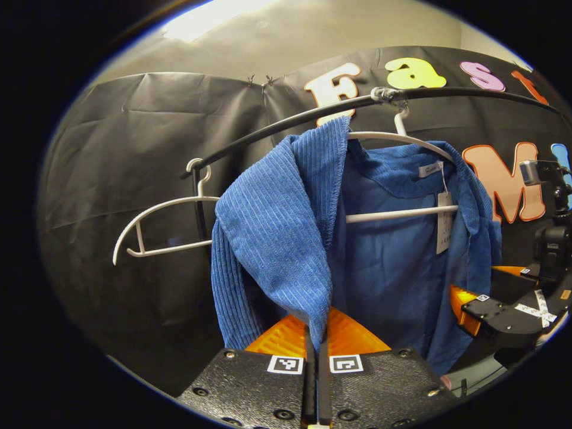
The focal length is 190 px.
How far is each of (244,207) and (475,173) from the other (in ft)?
1.752

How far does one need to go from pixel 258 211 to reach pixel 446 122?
61.0cm

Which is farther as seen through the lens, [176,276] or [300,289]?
[176,276]

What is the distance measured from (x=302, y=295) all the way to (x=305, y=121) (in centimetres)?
24.6

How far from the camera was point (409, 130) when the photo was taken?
0.430m

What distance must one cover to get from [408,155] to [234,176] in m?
0.588

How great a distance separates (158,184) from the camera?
47.0 centimetres

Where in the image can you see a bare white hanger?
[157, 223]

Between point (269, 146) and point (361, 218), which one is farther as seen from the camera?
point (269, 146)

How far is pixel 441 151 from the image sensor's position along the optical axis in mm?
164

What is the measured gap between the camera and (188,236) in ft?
1.703

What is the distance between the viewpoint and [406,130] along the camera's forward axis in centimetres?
43.3

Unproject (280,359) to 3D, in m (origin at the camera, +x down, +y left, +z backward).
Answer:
(0.073, 0.006, -0.062)

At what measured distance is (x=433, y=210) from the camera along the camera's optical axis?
170 mm

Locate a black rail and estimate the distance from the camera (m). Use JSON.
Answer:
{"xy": [294, 122], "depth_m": 0.245}

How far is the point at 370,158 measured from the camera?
0.198 metres

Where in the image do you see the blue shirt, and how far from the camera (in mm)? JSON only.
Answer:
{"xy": [288, 238], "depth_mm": 113}

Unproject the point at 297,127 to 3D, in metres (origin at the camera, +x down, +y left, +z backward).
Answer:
(-0.418, -0.036, -0.729)

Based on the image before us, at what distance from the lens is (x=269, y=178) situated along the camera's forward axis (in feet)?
0.429

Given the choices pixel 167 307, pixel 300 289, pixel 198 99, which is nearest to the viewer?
pixel 300 289
